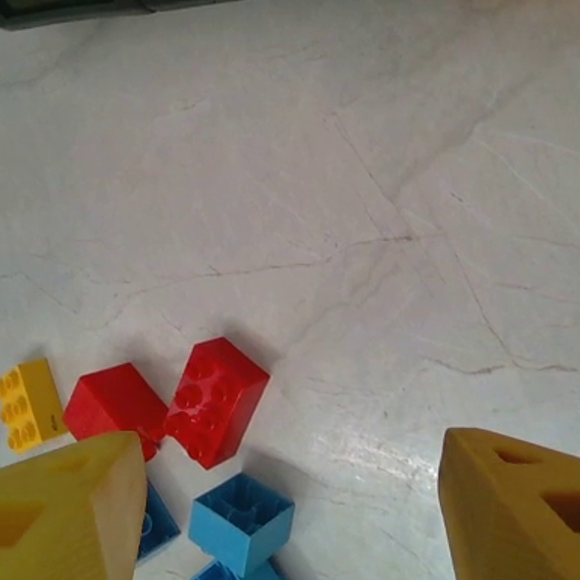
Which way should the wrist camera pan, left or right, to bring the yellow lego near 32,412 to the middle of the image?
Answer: Left
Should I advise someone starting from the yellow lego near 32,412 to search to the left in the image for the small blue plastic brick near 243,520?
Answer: No
